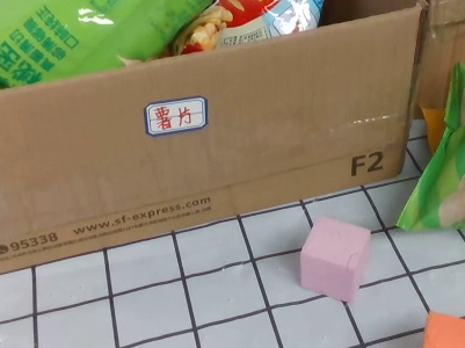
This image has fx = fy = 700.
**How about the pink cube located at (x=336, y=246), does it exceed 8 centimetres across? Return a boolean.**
false

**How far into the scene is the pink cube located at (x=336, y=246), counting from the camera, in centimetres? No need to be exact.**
roughly 44 centimetres

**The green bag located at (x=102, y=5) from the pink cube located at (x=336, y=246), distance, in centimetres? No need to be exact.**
roughly 20 centimetres

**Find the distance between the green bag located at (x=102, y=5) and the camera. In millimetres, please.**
roughly 399 millimetres

